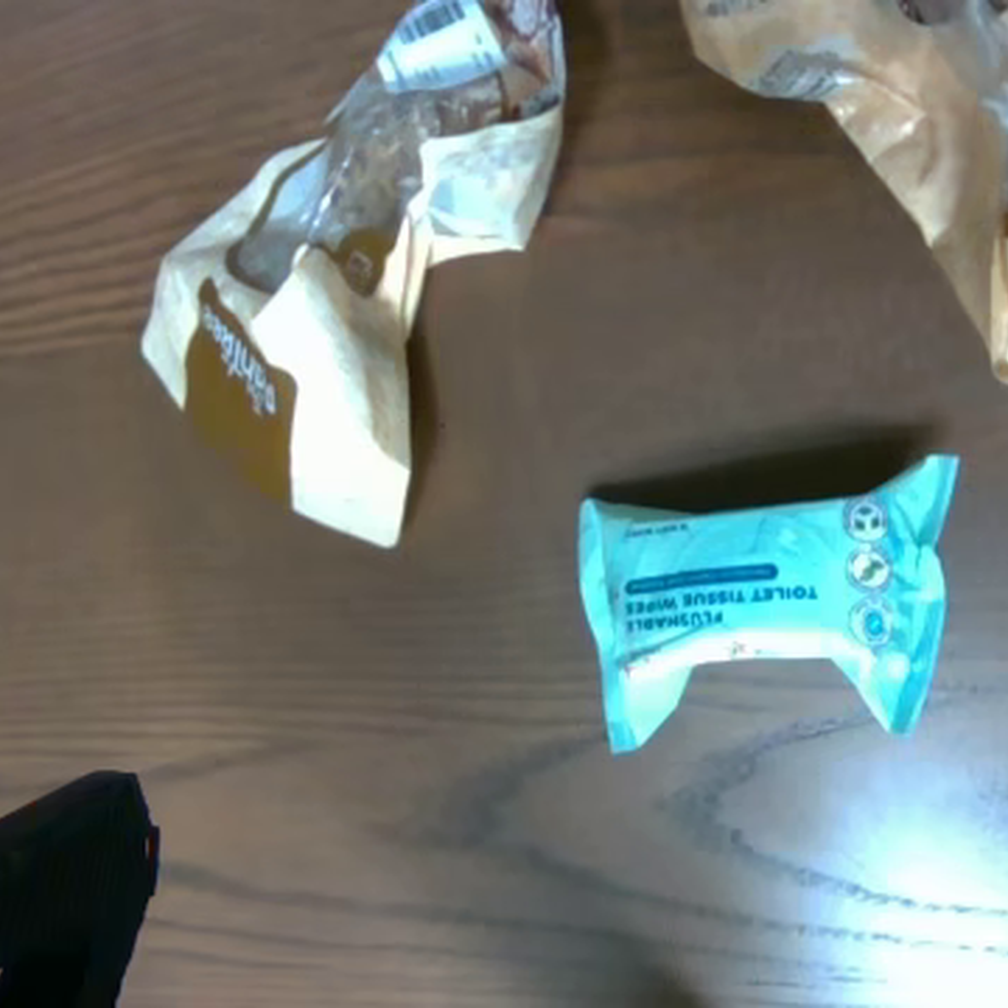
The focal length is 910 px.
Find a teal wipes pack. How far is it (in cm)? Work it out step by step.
Position in the image: (802, 578)
Edges: (588, 617), (946, 592)
Apparent span = √((946 − 588)² + (617 − 592)²) = 359 px
True span ≈ 11.5 cm
Distance from the camera = focal length × true span ÷ apparent span = 910 × 11.5 ÷ 359 = 29.2 cm
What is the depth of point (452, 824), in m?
0.360
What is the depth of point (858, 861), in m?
0.316
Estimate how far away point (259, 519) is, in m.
0.377
